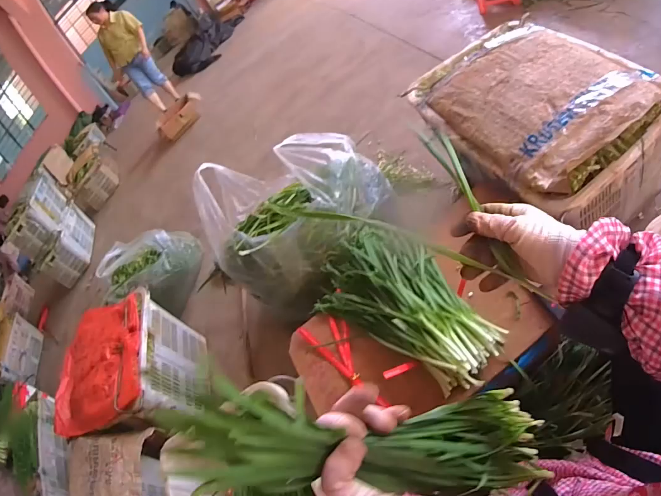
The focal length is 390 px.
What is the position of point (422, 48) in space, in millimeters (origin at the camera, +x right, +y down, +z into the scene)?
(466, -1086, 1874)

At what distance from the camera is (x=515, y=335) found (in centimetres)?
62.0

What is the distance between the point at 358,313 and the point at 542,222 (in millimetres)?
540

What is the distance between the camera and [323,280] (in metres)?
1.030

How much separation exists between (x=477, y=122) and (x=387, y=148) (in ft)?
2.605

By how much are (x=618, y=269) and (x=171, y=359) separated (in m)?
1.347

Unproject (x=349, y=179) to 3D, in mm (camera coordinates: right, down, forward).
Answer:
(49, -174, 991)

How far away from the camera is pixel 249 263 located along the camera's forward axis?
1108 mm

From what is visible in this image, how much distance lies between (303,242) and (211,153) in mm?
1857

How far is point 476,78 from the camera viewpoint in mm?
857

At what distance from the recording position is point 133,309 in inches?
49.08

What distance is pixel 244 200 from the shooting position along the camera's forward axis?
1.280 meters

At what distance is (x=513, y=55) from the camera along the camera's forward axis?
81.1 cm

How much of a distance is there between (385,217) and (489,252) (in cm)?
70.5

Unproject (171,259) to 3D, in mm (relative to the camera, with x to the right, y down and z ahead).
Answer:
(-694, 69, 1587)

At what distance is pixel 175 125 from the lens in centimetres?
308.6

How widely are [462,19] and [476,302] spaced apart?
6.319 ft

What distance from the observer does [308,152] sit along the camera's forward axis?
105.3 cm
